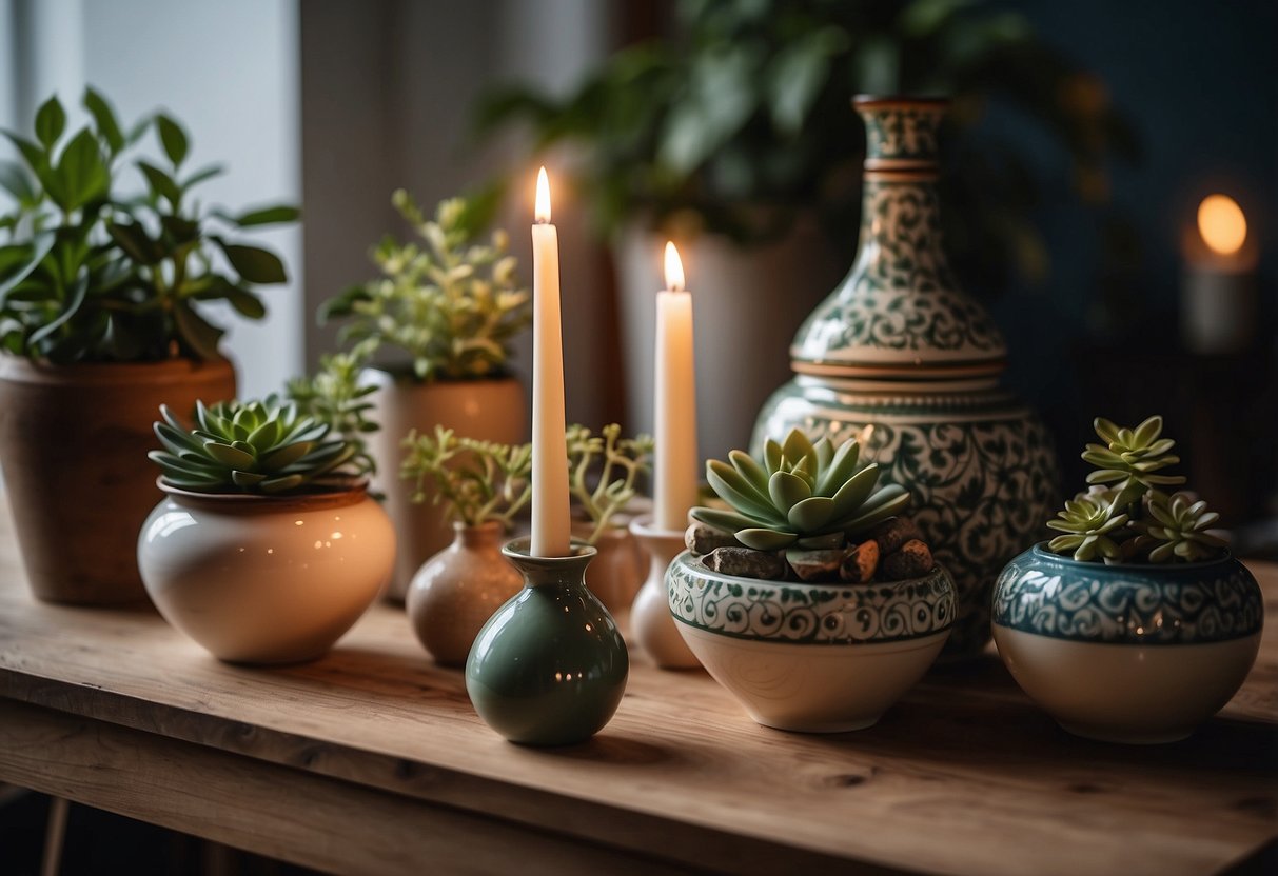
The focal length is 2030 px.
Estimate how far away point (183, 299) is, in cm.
139.5
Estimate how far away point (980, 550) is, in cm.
121.7
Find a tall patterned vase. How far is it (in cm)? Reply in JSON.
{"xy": [922, 377], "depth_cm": 123.5}
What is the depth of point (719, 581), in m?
1.105
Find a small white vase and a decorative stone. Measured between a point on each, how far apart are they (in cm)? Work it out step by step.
Small white vase: pixel (266, 569), depth ≈ 120.9 cm
Decorative stone: pixel (745, 563), depth ≈ 110.7 cm
Difference in the image plane ≈ 28.1 cm
Depth difference = 120.9 - 110.7 = 10.2 cm
Total distance = √(difference in the image plane² + depth difference²) = √(28.1² + 10.2²) = 29.9 cm
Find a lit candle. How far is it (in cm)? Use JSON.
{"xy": [547, 394], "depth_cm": 110.2}
